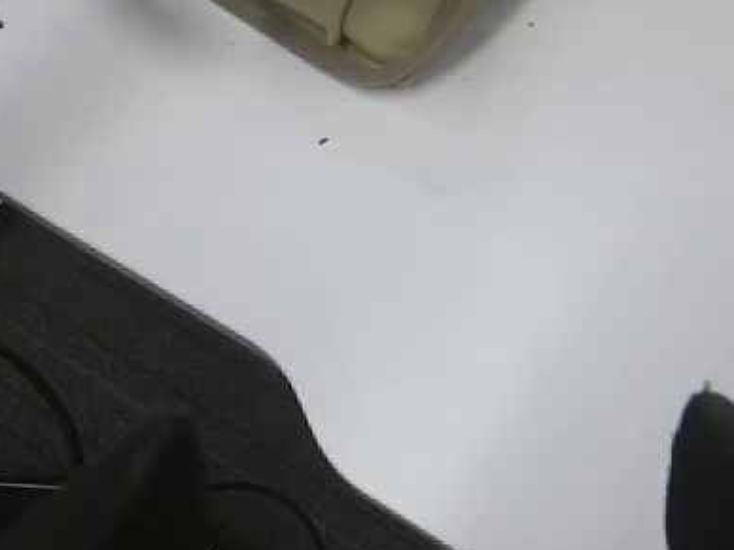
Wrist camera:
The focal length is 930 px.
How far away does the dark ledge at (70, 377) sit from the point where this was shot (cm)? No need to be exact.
The dark ledge at (70, 377) sits about 120 cm away.
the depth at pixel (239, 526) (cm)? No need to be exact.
Roughly 110 cm from the viewpoint.
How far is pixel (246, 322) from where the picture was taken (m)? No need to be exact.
Its depth is about 0.34 m.
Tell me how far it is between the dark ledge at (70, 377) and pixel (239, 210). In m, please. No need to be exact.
My estimate is 0.92 m.
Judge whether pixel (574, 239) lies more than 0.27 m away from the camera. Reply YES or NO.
YES
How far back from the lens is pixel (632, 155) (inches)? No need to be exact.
The camera is 14 in from pixel (632, 155).
